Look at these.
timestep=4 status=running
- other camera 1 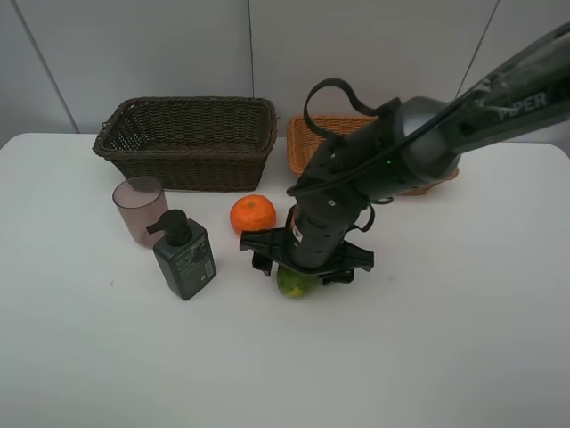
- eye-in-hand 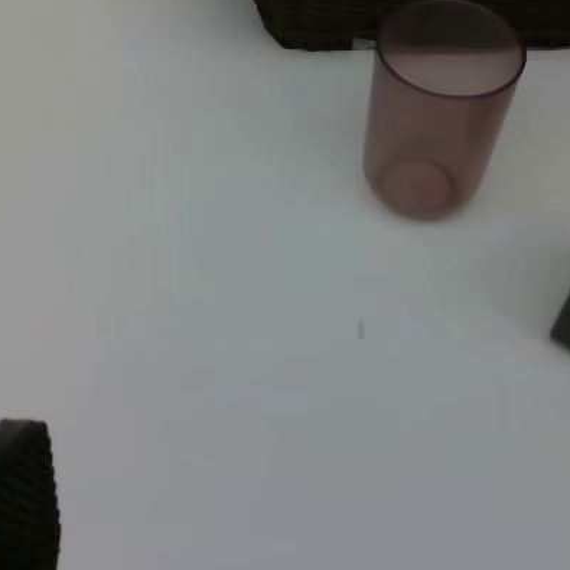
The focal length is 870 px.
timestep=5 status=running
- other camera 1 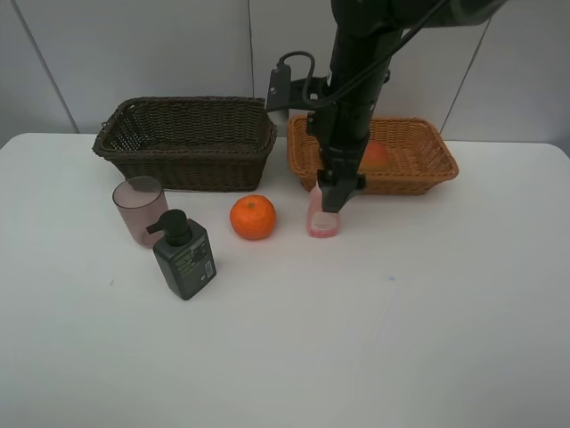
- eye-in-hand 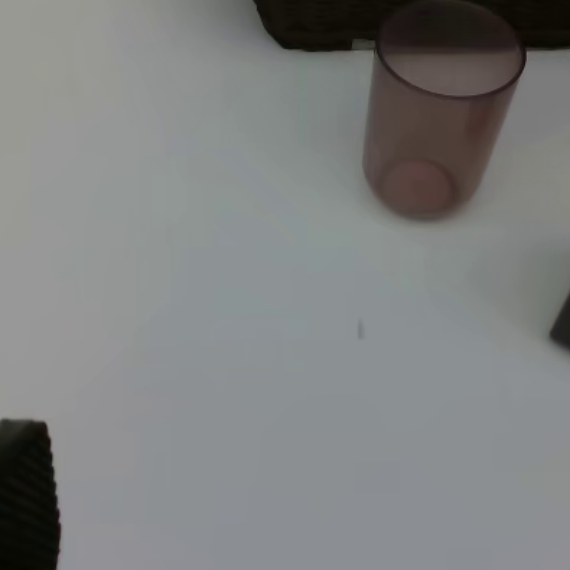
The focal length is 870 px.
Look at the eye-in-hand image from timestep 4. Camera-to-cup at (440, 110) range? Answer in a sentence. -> Its depth is about 38.6 centimeters.
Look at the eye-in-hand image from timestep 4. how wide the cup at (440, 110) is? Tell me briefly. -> Around 6.2 centimeters across.
